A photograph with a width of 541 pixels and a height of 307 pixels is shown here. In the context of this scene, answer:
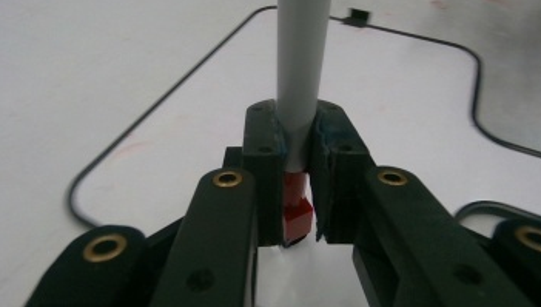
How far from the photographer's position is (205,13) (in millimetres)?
265

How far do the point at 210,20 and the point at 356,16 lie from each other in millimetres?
110

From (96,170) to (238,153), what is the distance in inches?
3.80

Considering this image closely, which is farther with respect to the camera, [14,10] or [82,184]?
[14,10]

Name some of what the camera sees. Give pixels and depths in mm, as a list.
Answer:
- grey marker [301, 51]: 81 mm

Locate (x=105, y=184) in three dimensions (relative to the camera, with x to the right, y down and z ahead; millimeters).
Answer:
(-75, 14, 153)

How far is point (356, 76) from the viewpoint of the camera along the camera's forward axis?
0.202m

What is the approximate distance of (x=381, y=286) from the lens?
0.235 feet

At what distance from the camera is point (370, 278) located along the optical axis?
76mm

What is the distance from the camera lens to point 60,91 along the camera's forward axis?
0.203m

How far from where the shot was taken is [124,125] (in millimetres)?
183

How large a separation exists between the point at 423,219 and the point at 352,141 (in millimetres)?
30

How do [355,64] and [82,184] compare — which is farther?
[355,64]

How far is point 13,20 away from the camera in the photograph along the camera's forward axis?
0.858 feet

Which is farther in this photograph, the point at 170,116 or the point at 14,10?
the point at 14,10

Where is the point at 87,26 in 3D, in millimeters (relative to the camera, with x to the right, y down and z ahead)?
(-139, -96, 253)

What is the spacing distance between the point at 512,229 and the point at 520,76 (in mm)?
191

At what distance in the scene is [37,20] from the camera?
26.1 centimetres
